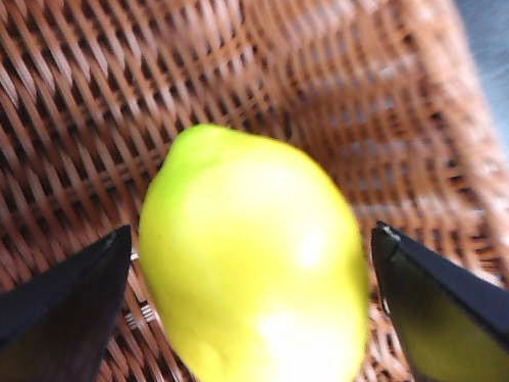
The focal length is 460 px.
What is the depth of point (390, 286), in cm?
12.0
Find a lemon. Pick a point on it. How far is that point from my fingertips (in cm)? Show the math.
Where the fingertips would meet: pixel (253, 239), depth ≈ 13.3 cm
Lemon: pixel (256, 258), depth ≈ 10.4 cm
Forward = object depth − fingertip depth = 10.4 − 13.3 = -2.9 cm
Right of the fingertips ≈ 0.1 cm
Down from the fingertips ≈ -0.2 cm
Straight-line distance = √(forward² + right² + down²) = √((-2.9)² + 0.1² + (-0.2)²) = 2.9 cm
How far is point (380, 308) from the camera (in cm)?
17.1
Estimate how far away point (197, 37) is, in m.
0.154
